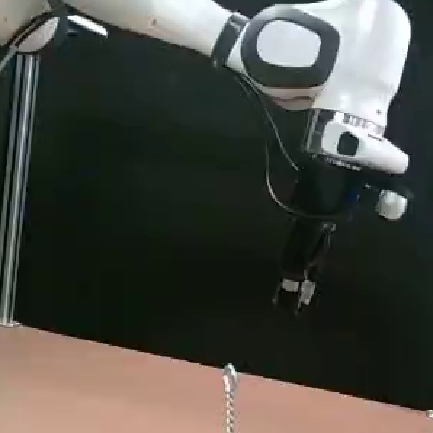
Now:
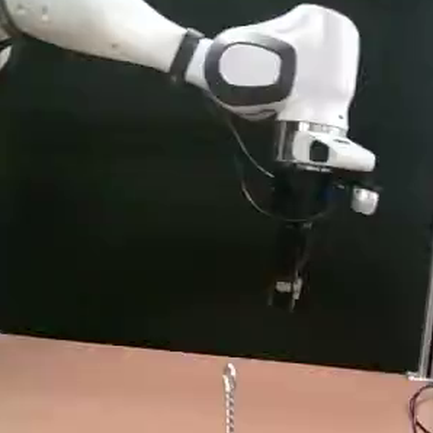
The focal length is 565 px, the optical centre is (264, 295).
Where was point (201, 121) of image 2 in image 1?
[245, 135]
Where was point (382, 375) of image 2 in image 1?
[402, 410]
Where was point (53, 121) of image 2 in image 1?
[99, 122]
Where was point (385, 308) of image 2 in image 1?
[412, 341]
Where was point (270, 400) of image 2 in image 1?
[286, 421]
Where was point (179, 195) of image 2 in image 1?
[215, 206]
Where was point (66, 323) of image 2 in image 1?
[88, 322]
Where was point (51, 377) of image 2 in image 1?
[68, 373]
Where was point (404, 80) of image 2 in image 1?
out of view
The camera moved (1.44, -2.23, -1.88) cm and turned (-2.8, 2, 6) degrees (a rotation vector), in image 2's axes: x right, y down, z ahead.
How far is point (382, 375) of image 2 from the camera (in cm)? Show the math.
In image 1: (402, 410)
Lens distortion: small
Without the rotation = (402, 410) rotated by (2.8, -2, -6) degrees = (390, 367)
Disparity in x = 390 - 382 = 8 px, too small to triangulate
Depth ~ 141.0 cm
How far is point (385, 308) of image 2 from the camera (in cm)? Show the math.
In image 1: (412, 341)
Lens distortion: small
Without the rotation = (412, 341) rotated by (2.8, -2, -6) degrees = (393, 299)
Disparity in y = 299 - 308 = -9 px, too small to triangulate
Depth ~ 137.4 cm
